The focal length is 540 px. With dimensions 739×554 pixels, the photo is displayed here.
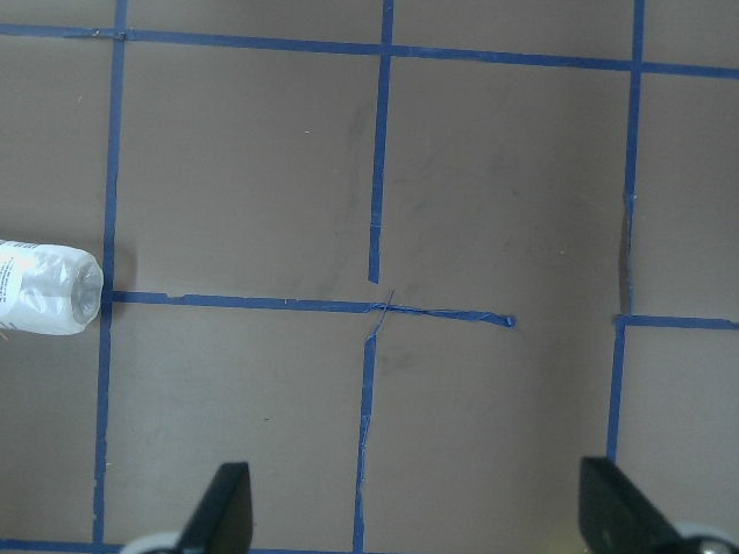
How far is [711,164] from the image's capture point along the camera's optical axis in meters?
0.508

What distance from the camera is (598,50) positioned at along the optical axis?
50.0 cm

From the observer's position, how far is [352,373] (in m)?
0.506

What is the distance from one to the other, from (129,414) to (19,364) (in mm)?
111

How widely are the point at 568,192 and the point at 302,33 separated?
0.286 meters

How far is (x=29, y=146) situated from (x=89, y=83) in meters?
0.078

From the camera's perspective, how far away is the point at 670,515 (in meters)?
0.523

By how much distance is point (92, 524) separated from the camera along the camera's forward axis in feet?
1.655

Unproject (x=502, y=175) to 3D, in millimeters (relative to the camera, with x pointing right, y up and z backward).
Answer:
(123, 95, -502)

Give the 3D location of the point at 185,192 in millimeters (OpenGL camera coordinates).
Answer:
(-168, 77, -493)

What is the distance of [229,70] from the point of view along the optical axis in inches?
19.28

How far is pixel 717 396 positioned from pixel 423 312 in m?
0.298

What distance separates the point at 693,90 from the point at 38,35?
60.2 cm

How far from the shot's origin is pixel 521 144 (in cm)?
50.2

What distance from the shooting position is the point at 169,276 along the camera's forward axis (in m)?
0.496

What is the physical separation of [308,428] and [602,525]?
40.1 cm

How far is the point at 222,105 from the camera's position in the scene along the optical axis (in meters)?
0.491

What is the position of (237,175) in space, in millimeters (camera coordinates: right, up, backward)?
(-120, 93, -494)
